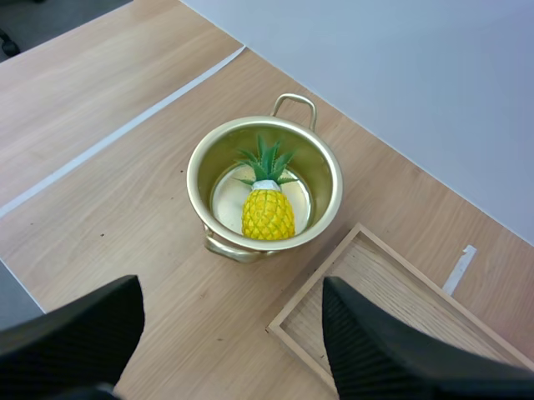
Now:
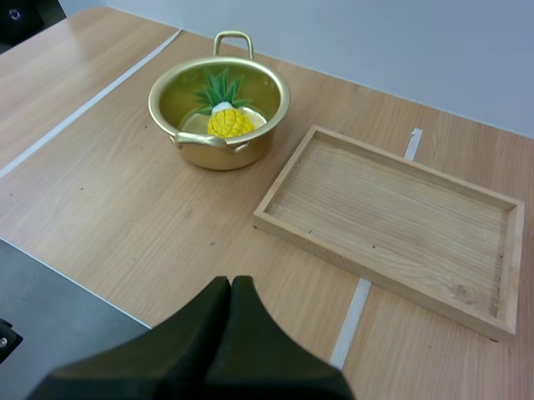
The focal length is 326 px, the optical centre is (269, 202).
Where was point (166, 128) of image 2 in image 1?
[199, 211]
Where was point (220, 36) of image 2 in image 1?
[283, 97]
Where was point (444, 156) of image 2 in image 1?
[491, 290]
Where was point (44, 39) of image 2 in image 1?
[101, 27]
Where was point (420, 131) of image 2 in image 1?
[474, 250]
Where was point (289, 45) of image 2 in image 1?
[358, 104]
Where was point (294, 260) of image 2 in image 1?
[297, 382]
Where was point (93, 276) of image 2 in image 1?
hidden
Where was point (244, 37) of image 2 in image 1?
[310, 104]
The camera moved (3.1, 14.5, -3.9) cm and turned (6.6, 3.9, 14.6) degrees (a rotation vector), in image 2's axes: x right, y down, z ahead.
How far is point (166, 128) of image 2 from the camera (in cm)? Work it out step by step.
Same point in image 1: (199, 211)
Lens distortion: small
With the camera's turn undone = (199, 211) rotated by (-6.6, -3.9, -14.6) degrees = (184, 270)
Disparity in y = 270 − 128 = 142 px
Pixels from centre = 270 − 202 = 68 px
Depth = (focal length × move down − pixels from centre × move ahead) / disparity = (326 × 14.5 − 68 × (-3.9)) / 142 = (4727 − (-265.2)) / 142 = 4992.2 / 142 = 35.2 cm
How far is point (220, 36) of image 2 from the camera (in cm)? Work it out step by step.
Same point in image 1: (283, 97)
Lens distortion: small
With the camera's turn undone = (283, 97) rotated by (-6.6, -3.9, -14.6) degrees = (239, 139)
Disparity in y = 139 − 36 = 103 px
Pixels from centre = 139 − 202 = -63 px
Depth = (focal length × move down − pixels from centre × move ahead) / disparity = (326 × 14.5 − (-63) × (-3.9)) / 103 = (4727 − 245.7) / 103 = 4481.3 / 103 = 43.5 cm
